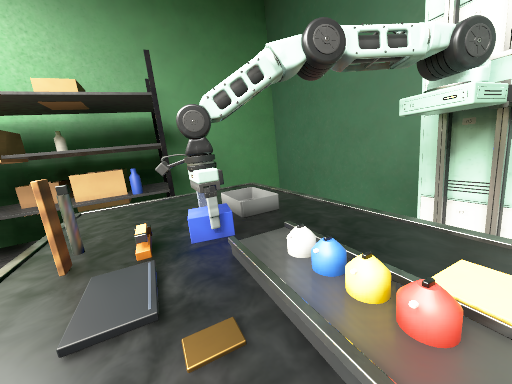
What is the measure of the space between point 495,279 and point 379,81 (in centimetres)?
300.7

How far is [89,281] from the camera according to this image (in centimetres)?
36.0

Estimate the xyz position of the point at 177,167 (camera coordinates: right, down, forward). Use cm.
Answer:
(-145.2, -45.3, 407.8)

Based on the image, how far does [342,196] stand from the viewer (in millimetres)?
3433

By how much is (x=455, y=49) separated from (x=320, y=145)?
322.3cm

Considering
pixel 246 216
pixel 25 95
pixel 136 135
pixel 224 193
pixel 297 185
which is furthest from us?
pixel 297 185

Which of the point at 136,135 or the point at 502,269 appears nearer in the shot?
the point at 502,269

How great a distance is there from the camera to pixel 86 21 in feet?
10.689

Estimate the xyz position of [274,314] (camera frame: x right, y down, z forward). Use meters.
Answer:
(0.022, 0.146, 0.263)

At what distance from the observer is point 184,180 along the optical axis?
4.162m

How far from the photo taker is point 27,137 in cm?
314.9

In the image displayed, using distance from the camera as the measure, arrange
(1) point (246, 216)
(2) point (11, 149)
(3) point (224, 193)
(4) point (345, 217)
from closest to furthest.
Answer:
1. (4) point (345, 217)
2. (1) point (246, 216)
3. (3) point (224, 193)
4. (2) point (11, 149)

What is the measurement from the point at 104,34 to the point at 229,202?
13.886ft

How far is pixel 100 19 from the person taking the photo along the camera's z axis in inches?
130.87

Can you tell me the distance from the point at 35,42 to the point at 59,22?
0.435 meters

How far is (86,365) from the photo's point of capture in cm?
22.2

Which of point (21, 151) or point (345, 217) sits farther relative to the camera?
point (21, 151)

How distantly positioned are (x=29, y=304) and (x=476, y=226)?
114.0 centimetres

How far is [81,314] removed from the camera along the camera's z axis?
0.281 meters

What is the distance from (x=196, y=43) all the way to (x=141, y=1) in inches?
37.51

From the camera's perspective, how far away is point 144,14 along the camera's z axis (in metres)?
3.552

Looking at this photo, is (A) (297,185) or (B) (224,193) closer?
(B) (224,193)

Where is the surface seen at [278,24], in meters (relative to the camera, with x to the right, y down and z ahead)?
(0.418, -3.110, 4.092)
